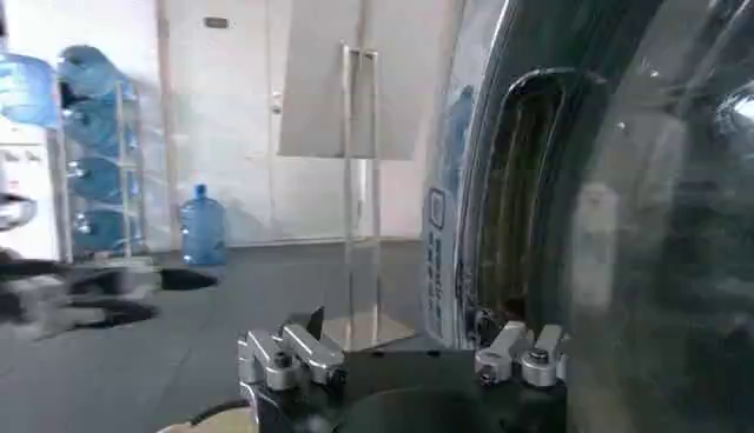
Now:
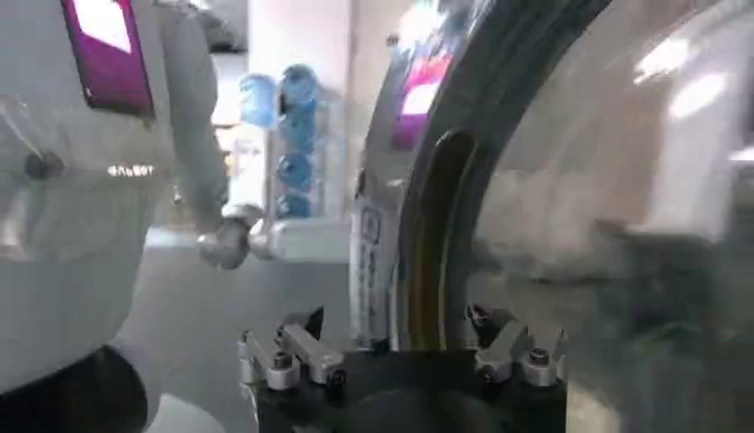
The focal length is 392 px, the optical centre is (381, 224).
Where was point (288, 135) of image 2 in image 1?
[79, 136]
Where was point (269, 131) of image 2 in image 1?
[50, 130]
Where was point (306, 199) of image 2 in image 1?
[117, 214]
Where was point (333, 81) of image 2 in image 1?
[140, 68]
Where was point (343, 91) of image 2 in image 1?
[155, 80]
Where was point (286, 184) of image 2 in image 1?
[85, 196]
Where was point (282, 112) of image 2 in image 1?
[65, 106]
